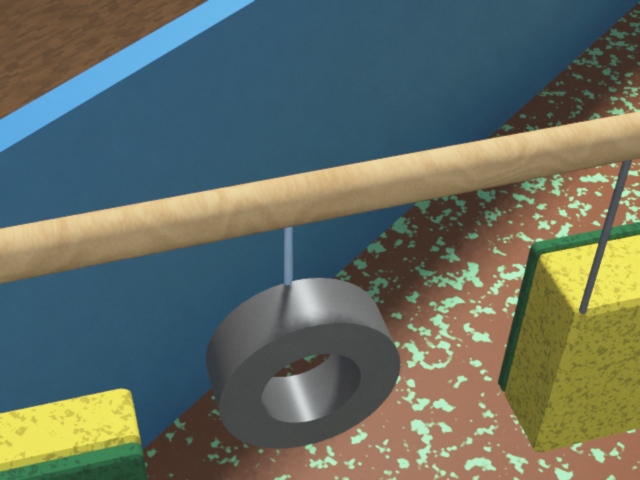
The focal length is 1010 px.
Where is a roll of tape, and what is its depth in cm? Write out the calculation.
Pixel: (291, 337)
Opposite edges: (213, 392), (389, 333)
Span in the image = √((389 − 213)² + (392 − 333)²) = 186 px
Actual span ≈ 5.6 cm
Distance from the camera = focal length × actual span ÷ span in the image = 1010 × 5.6 ÷ 186 = 30.4 cm
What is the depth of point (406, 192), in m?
0.284
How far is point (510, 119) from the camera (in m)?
1.005
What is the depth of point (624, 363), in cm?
39.0
